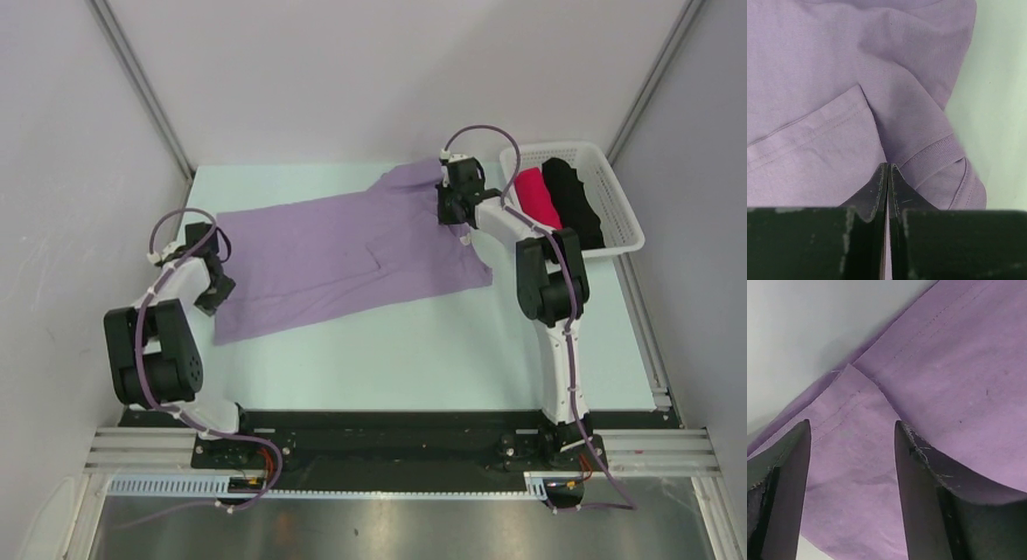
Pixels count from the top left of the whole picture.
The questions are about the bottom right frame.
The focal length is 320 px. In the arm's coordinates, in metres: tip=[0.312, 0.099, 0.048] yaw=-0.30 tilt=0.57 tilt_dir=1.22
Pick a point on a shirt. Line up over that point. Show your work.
Shirt: pixel (1001, 355)
Spot straight below the gripper: (848, 404)
Error right in the picture: about 0.084 m
Error up in the picture: about 0.027 m
Picture right, in the arm's axes = (cos(yaw), sin(yaw)) = (cos(-0.30), sin(-0.30)) = (0.955, -0.296)
Picture up, in the arm's axes = (-sin(yaw), cos(yaw)) = (0.296, 0.955)
Move = error right * picture right + error up * picture up = 0.084 * (0.955, -0.296) + 0.027 * (0.296, 0.955) = (0.088, 0.001) m
Target = tip + move = (0.312, 0.099) + (0.088, 0.001) = (0.400, 0.100) m
Distance to move = sqrt(0.088^2 + 0.001^2) = 0.088 m
Lined up before the move (within 0.02 m)? 0.088 >= 0.02, so no
